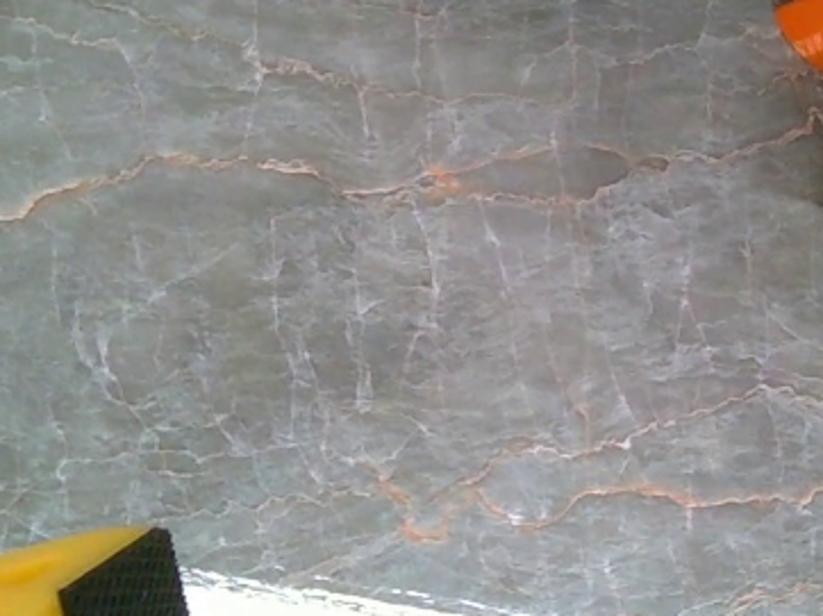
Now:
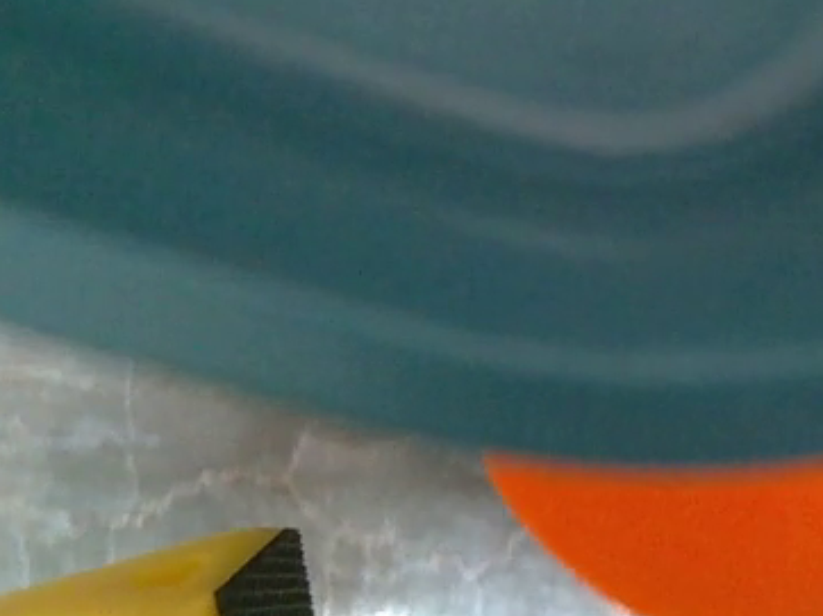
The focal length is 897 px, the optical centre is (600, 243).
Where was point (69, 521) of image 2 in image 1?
[616, 60]
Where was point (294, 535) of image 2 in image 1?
on the gripper
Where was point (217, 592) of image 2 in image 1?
on the gripper
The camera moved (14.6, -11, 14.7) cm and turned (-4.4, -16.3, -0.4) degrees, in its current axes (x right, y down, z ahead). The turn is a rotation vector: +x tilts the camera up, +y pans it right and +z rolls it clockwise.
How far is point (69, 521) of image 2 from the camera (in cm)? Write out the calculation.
In image 1: (616, 60)
Lens distortion: small
Without the rotation = (616, 60) rotated by (4.4, 16.3, 0.4) degrees = (885, -23)
Shift in x = 885 - 69 = 816 px
Pixels from centre = 885 - 600 = 285 px
Depth = (focal length × move right - pixels from centre × move ahead) / shift = (897 × 14.6 - 285 × 14.7) / 816 = (13096.2 - 4189.5) / 816 = 8906.7 / 816 = 10.9 cm
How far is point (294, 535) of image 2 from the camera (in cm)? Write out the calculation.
In image 1: it moves with the camera, so can't triangulate
Depth by eye ≈ 9.2 cm
